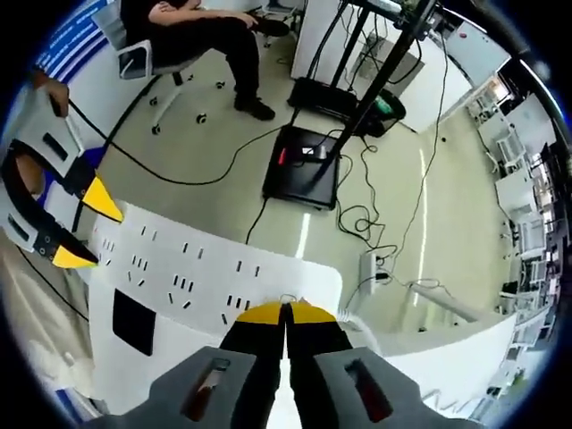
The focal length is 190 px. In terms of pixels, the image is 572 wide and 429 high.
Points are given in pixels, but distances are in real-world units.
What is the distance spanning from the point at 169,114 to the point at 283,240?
1156 mm

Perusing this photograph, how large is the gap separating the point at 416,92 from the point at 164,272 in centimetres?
159.0

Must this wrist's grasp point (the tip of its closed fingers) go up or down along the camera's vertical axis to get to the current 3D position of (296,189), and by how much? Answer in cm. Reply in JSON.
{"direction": "up", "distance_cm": 19.4}

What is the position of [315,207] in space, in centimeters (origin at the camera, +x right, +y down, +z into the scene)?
(14.9, -4.9, 93.6)

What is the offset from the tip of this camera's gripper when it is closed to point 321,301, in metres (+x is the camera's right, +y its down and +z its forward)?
(0.015, 0.005, -0.003)

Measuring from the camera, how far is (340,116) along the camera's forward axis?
1080 millimetres

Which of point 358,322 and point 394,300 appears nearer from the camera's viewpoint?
point 358,322

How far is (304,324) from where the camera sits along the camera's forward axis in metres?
0.076

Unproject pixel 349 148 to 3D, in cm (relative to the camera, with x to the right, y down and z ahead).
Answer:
(39.7, -43.0, 107.4)

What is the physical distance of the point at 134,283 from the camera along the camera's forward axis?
10.5cm

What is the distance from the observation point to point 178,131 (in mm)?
965

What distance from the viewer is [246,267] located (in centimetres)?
12.5

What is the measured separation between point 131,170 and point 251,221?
2.885ft

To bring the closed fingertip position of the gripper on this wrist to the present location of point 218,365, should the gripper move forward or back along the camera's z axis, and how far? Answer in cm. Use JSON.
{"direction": "back", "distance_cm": 7.9}

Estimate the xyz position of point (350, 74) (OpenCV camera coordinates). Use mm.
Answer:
(493, -1077, 1052)

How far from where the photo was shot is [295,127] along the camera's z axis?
100.6 centimetres

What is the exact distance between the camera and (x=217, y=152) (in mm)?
965

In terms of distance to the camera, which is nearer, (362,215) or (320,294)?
(320,294)

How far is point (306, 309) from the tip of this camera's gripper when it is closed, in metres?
0.032

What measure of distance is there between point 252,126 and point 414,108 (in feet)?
4.057

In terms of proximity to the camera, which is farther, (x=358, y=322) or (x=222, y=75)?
(x=222, y=75)

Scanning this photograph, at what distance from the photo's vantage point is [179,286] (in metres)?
0.112

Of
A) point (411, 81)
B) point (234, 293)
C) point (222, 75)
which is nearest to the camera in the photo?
point (234, 293)

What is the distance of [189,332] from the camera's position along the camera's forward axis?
116 mm

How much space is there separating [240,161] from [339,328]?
3.284 ft

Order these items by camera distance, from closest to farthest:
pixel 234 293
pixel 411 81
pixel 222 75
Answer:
pixel 234 293
pixel 411 81
pixel 222 75

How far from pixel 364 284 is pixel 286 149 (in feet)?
2.647
